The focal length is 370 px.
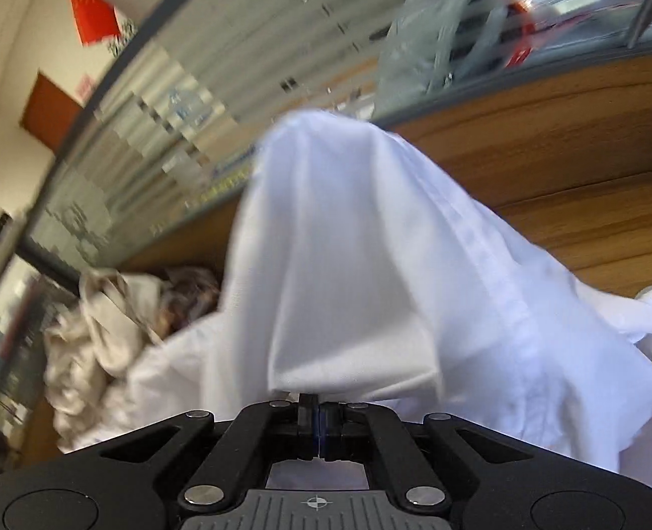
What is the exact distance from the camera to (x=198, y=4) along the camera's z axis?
0.271 m

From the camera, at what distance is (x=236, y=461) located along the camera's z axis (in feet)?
0.212

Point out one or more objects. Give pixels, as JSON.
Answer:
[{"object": "shirt", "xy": [370, 273]}]

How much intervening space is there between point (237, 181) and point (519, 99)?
32.5 cm

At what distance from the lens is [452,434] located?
7.5 cm

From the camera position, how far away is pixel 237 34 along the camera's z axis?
0.983 feet

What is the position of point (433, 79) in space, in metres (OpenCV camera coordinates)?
(0.097, -0.168, 0.301)

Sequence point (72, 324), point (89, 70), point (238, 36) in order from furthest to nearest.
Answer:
point (89, 70) → point (72, 324) → point (238, 36)

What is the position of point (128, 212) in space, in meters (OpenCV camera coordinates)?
(-0.310, -0.089, 0.536)

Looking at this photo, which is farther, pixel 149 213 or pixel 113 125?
pixel 149 213

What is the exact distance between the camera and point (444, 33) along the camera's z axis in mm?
273

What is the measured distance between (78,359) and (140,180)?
0.381m

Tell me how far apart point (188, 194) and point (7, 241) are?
0.508m

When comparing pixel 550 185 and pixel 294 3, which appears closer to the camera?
pixel 294 3

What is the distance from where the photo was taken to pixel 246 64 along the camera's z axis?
0.326 m

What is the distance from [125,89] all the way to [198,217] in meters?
0.206

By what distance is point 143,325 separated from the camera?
57.9 centimetres

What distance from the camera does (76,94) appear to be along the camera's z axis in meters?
2.500
